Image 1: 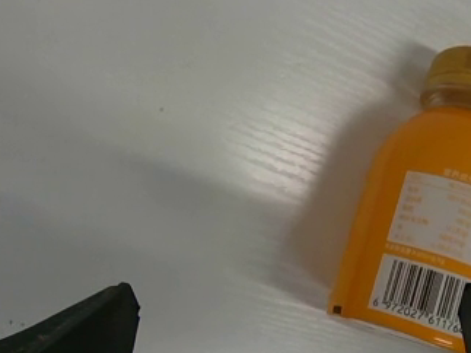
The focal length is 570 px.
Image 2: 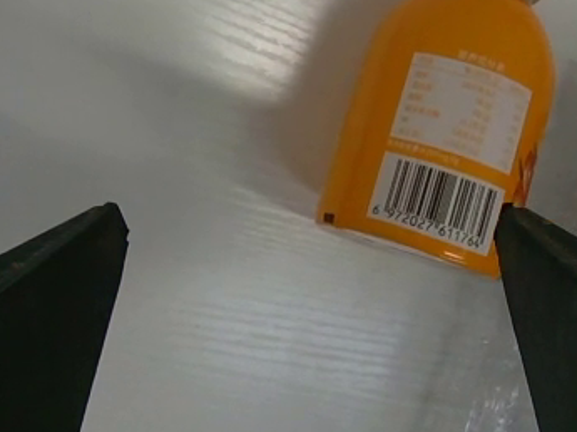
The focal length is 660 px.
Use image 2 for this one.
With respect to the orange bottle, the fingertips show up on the left side of the frame.
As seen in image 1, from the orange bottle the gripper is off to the left.
